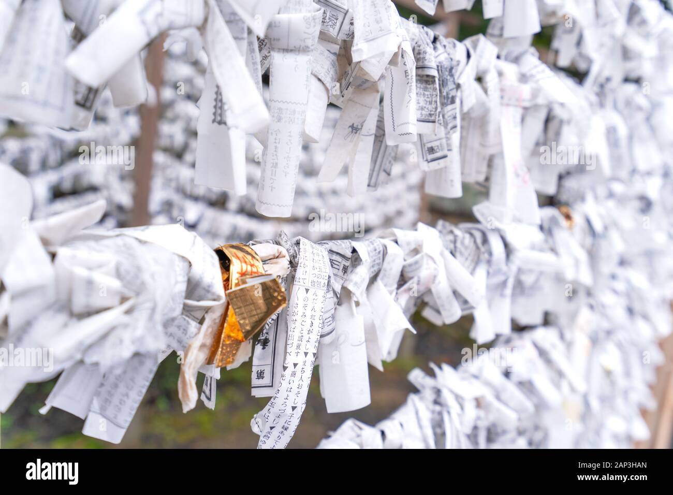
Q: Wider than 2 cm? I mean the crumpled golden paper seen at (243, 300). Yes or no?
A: yes
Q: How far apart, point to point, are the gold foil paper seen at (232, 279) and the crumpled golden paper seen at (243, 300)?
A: The distance is about 1.5 cm.
